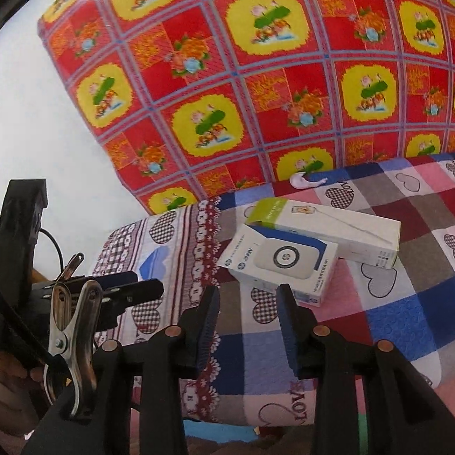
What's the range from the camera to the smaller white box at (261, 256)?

27.4 cm.

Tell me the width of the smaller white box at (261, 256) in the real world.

8.1 cm.

